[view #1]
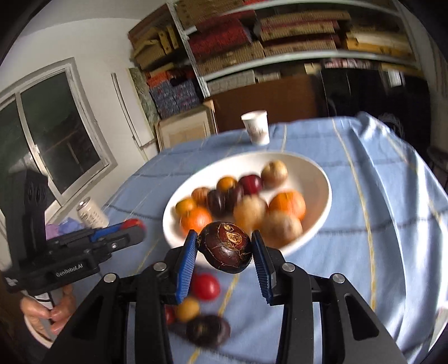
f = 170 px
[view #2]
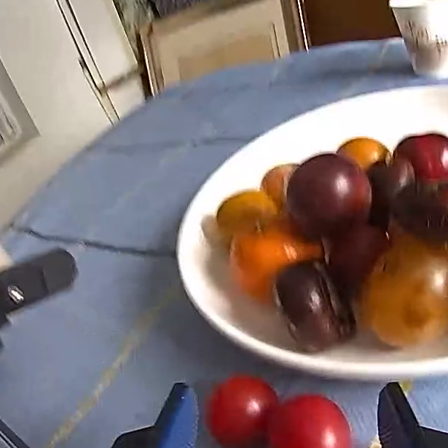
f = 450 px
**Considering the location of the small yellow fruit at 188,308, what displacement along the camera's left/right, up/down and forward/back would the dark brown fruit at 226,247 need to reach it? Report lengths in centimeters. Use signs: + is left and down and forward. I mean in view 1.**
(3.8, 8.2, 3.4)

